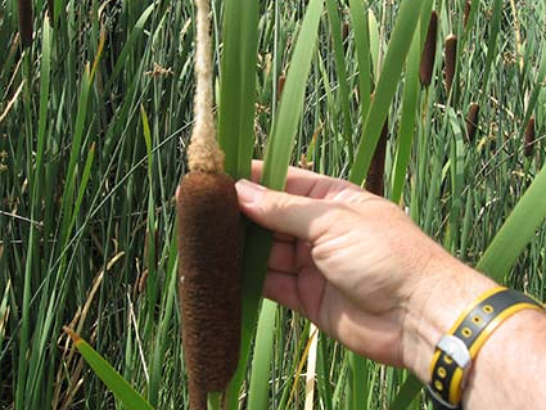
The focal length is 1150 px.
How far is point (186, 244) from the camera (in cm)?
60.5
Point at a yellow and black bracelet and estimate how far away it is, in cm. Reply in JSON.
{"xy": [469, 347], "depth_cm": 68.4}
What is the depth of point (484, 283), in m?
0.695
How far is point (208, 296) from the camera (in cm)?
60.8
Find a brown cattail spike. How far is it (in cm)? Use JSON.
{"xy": [208, 280], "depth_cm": 60.5}
